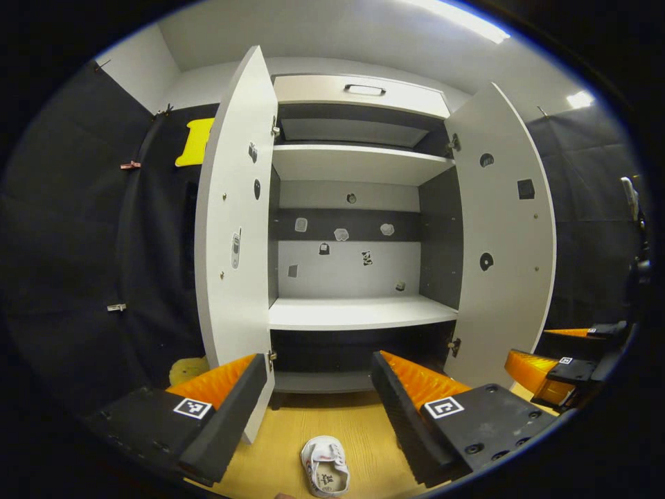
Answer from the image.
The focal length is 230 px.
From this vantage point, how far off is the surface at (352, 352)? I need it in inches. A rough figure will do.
The camera is 24 in from the surface at (352, 352).

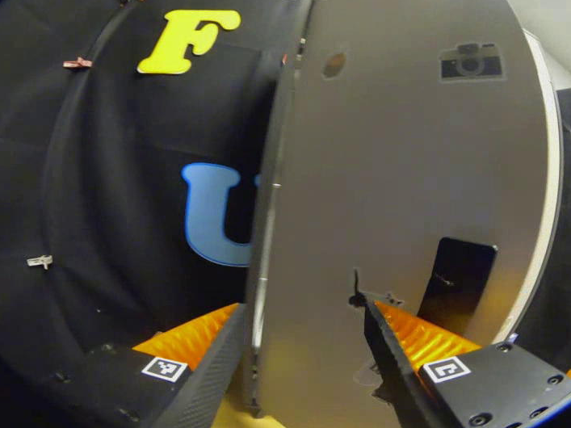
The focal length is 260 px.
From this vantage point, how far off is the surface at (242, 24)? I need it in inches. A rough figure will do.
The camera is 25 in from the surface at (242, 24).

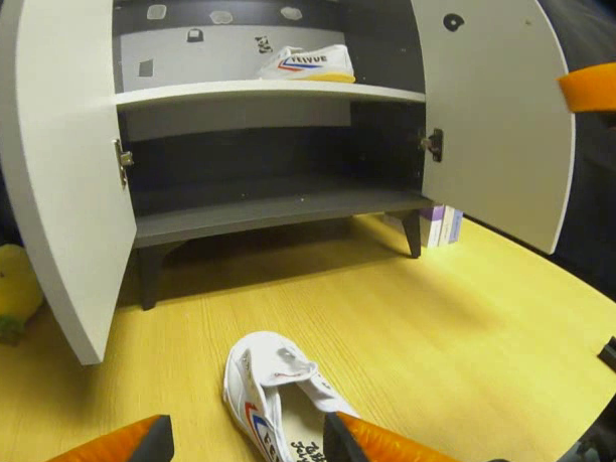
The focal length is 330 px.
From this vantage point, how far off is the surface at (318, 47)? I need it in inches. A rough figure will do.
The camera is 25 in from the surface at (318, 47).

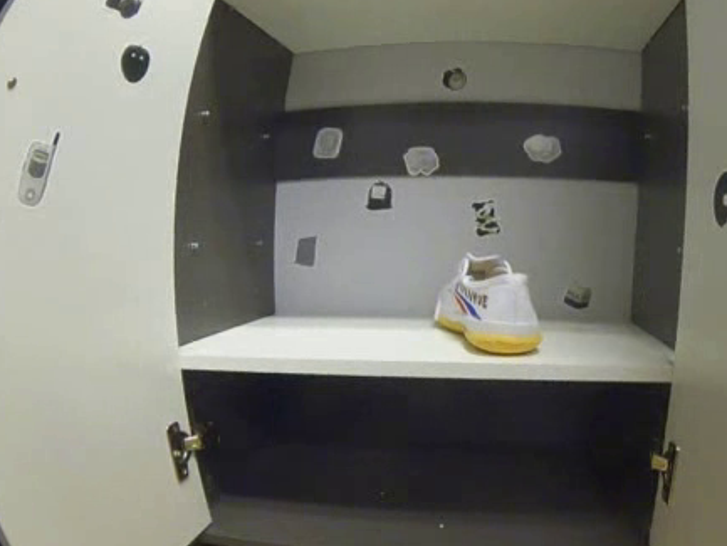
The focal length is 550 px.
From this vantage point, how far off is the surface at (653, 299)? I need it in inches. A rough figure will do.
The camera is 21 in from the surface at (653, 299).

